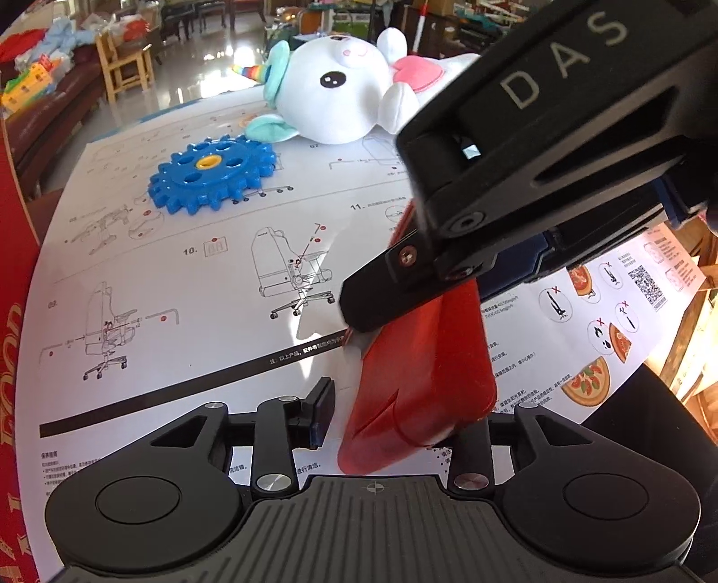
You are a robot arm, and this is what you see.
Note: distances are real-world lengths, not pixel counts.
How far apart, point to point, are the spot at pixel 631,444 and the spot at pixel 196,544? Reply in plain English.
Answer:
~24.0 cm
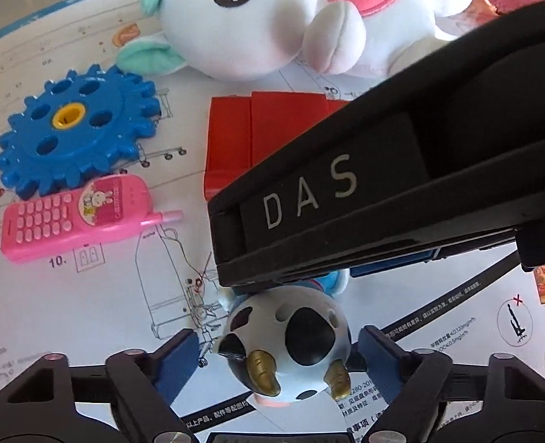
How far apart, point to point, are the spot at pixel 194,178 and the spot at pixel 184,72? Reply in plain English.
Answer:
~10.2 cm
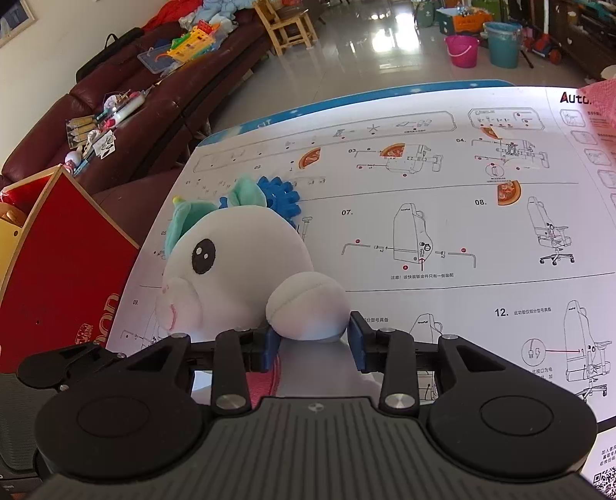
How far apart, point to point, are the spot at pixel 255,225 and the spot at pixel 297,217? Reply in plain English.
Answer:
~15.0 cm
